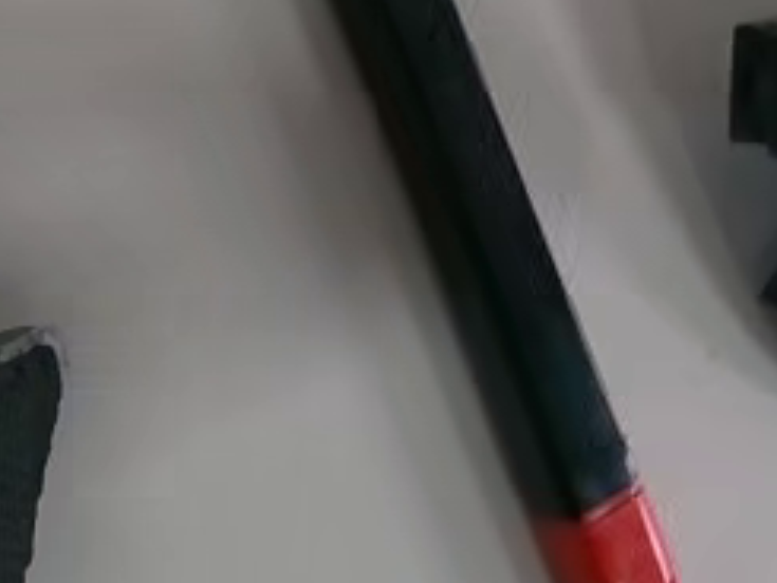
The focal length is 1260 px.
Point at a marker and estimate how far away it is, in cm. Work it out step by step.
Pixel: (423, 131)
Opposite edges: (390, 153), (497, 111)
Size in the image = sqrt((497 - 390)^2 + (153 - 111)^2) = 115 px
Actual size ≈ 1.2 cm
Depth = focal length * actual size / size in the image = 1260 * 1.2 / 115 = 13.1 cm
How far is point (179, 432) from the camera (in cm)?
11.7
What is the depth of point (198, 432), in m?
0.118
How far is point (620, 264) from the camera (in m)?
0.142
